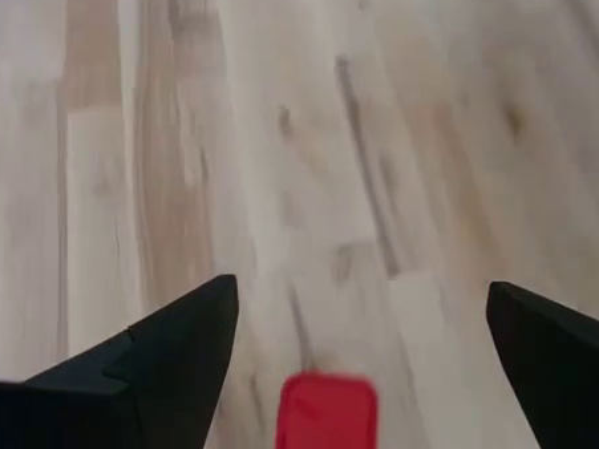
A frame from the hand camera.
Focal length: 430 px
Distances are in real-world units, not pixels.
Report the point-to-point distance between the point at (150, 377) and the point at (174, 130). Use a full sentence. From the point at (150, 377) to the point at (174, 130) it is 31.0 cm.
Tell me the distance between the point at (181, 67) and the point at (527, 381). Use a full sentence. From the point at (181, 67) to the point at (527, 381) it is 36.0 cm.
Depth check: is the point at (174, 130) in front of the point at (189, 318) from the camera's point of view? no
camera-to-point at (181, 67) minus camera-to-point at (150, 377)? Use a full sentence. In this image, the point at (181, 67) is behind the point at (150, 377) by roughly 30.5 cm.
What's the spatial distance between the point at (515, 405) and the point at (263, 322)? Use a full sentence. The 3D distance between the point at (515, 405) and the point at (263, 322) comes to 17.8 cm.
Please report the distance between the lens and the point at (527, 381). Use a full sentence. From the look of it, the point at (527, 381) is 8.7 cm from the camera.
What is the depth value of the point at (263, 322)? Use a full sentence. Relative to the camera, the point at (263, 322) sits at a depth of 29.8 cm.
